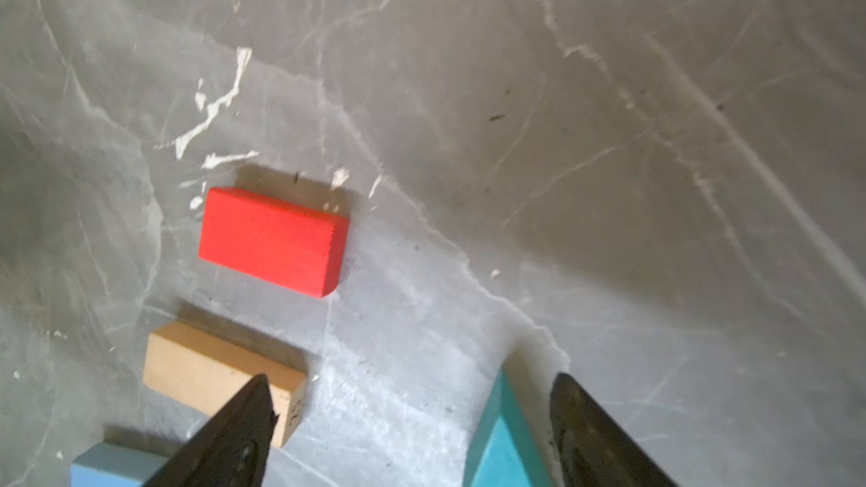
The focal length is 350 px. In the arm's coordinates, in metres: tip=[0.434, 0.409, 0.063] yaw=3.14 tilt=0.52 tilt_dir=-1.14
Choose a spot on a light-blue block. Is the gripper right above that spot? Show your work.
Light-blue block: pixel (492, 462)
Going straight down, the gripper lands at: (427, 326)
Gap right in the image ≈ 0.026 m
Gap up in the image ≈ -0.041 m
Image right, in the arm's axes = (cos(yaw), sin(yaw)) = (cos(3.14), sin(3.14)) = (-1.000, 0.002)
Image up, in the arm's axes = (-sin(yaw), cos(yaw)) = (-0.002, -1.000)
Move = gap right · image right + gap up · image up = 0.026 · (-1.000, 0.002) + (-0.041) · (-0.002, -1.000) = (-0.026, 0.041) m
Target = tip + move = (0.434, 0.409) + (-0.026, 0.041) = (0.408, 0.450) m
Distance to move = √((-0.026)² + 0.041²) = 0.049 m
Lined up (within 0.02 m)? 0.049 ≥ 0.02, so no
